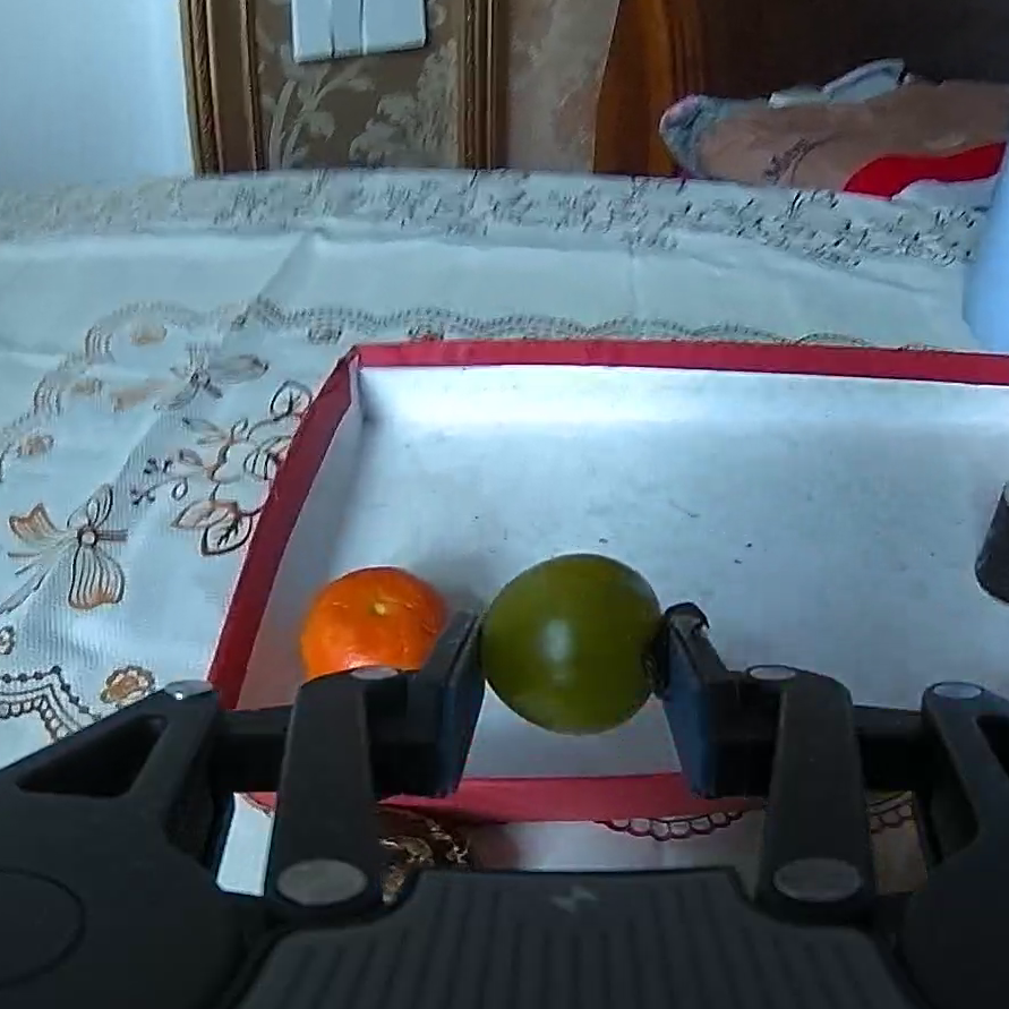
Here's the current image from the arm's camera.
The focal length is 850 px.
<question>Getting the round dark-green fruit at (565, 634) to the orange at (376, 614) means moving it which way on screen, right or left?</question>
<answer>left</answer>
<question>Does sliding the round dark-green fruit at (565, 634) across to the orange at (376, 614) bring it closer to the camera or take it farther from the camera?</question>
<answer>farther</answer>
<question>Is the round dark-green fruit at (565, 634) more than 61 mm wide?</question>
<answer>no</answer>
